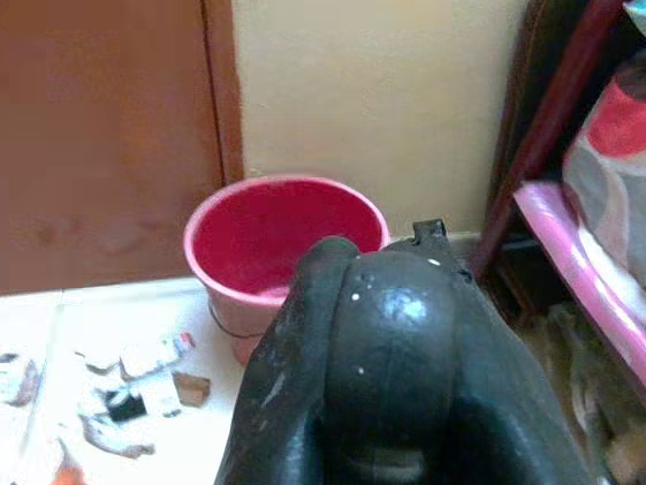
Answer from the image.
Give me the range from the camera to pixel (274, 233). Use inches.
34.0 inches
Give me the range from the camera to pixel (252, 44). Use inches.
25.7 inches
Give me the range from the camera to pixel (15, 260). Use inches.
34.6 inches
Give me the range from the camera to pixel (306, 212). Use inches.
33.0 inches
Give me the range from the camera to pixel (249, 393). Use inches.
2.6 inches
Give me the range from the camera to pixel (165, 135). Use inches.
29.4 inches
